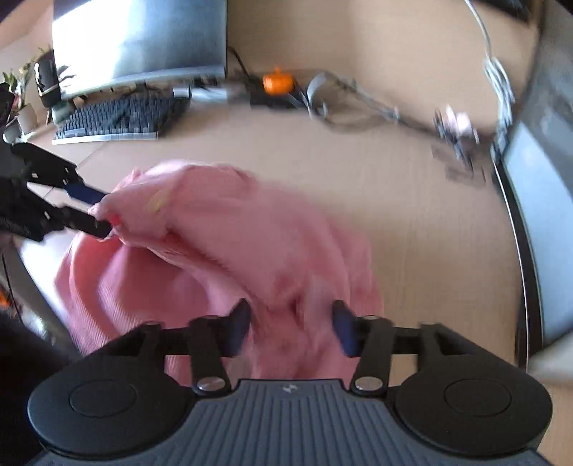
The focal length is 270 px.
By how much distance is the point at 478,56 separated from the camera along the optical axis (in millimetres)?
288

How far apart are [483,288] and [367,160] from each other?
9.14 inches

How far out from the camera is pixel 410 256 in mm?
249

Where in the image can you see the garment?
[222,243]

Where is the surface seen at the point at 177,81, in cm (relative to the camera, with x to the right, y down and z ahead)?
(-29.4, -42.2, 55.8)

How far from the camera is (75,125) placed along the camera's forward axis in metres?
0.456

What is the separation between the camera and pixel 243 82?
522 millimetres

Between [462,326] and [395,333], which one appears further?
[462,326]

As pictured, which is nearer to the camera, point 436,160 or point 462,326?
point 462,326

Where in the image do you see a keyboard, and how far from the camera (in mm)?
(118, 118), 440 mm

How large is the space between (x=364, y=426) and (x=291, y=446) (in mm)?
15

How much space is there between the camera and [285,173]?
33.3 centimetres

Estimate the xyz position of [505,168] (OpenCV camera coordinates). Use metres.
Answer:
(0.348, -0.124, 0.319)

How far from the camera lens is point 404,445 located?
3.5 centimetres

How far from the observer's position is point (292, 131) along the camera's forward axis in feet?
1.364

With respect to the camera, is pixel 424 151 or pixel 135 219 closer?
pixel 135 219

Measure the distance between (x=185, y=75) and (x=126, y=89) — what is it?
0.324m

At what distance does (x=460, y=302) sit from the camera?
0.693 ft

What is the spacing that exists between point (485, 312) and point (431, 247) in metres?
0.091
